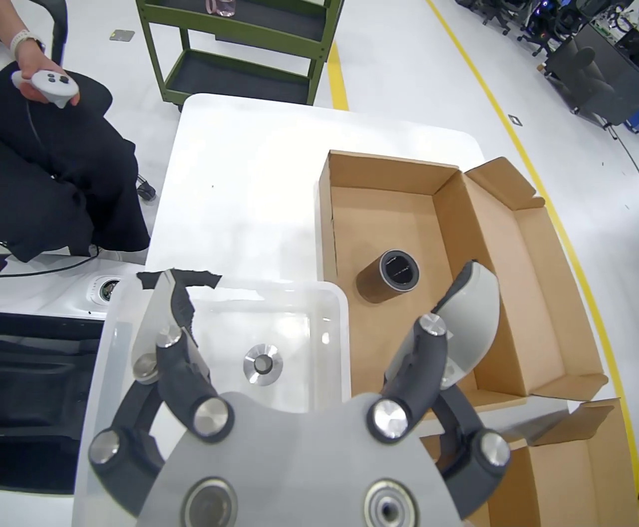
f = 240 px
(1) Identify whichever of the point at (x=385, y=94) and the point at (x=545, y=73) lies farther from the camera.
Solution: the point at (x=545, y=73)
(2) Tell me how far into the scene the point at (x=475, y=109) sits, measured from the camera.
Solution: about 1.56 m
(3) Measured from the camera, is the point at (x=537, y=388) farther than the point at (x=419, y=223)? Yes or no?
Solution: no
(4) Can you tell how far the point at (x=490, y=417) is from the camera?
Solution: about 0.29 m
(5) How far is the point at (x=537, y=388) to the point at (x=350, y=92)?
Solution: about 1.59 m
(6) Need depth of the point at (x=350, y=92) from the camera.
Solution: about 1.38 m
